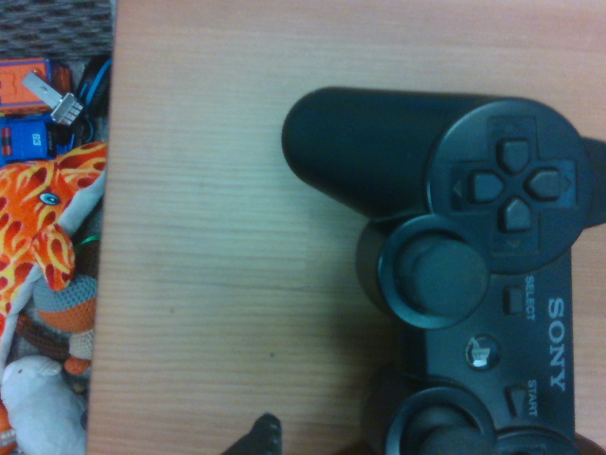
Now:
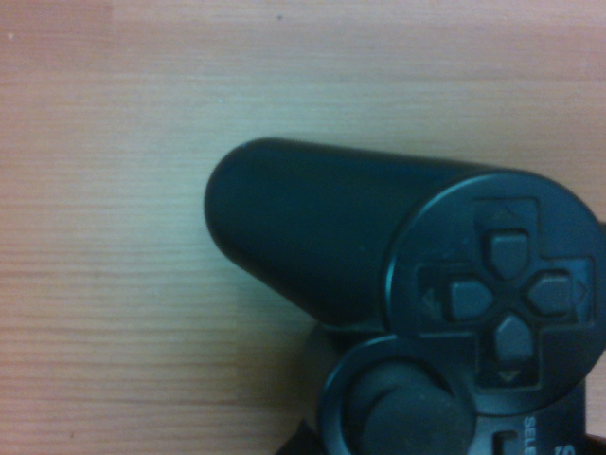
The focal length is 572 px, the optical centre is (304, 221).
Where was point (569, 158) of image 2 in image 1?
[574, 111]
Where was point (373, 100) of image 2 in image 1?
[424, 58]
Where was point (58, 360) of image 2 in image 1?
[167, 250]
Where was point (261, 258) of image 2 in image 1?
[338, 166]
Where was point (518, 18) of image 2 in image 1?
[539, 2]
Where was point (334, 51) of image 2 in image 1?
[397, 20]
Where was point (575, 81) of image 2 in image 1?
[581, 52]
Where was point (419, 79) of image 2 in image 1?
[461, 44]
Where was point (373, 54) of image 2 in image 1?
[426, 23]
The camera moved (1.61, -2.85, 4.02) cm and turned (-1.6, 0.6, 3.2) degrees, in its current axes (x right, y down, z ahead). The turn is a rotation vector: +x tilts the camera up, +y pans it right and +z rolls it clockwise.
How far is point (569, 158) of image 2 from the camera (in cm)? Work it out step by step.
In image 1: (574, 111)
Lens distortion: small
Corrected for the turn = (574, 111) rotated by (1.6, -0.6, -3.2) degrees = (561, 80)
Disparity in y = 80 − 158 = -78 px
Pixels from centre = 80 − 221 = -141 px
Depth = (focal length × move down − pixels from centre × move ahead) ÷ disparity = (572 × (-2.85) − (-141) × 4.02) ÷ (-78) = (-1630.2 − (-566.82)) ÷ (-78) = -1063.38 ÷ (-78) = 13.6 cm
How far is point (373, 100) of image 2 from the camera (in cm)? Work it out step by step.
In image 1: (424, 58)
Lens distortion: small
Corrected for the turn = (424, 58) rotated by (1.6, -0.6, -3.2) degrees = (409, 35)
Disparity in y = 35 − 100 = -65 px
Pixels from centre = 35 − 221 = -186 px
Depth = (focal length × move down − pixels from centre × move ahead) ÷ disparity = (572 × (-2.85) − (-186) × 4.02) ÷ (-65) = (-1630.2 − (-747.72)) ÷ (-65) = -882.48 ÷ (-65) = 13.6 cm
